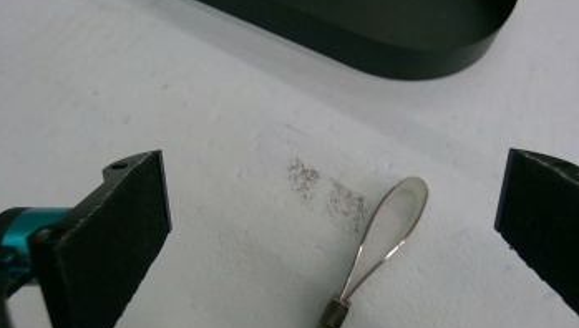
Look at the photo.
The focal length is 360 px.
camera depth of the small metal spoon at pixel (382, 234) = 19.3 cm
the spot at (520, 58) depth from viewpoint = 24.8 cm
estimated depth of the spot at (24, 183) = 20.3 cm
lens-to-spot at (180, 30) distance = 25.5 cm
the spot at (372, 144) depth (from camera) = 21.7 cm
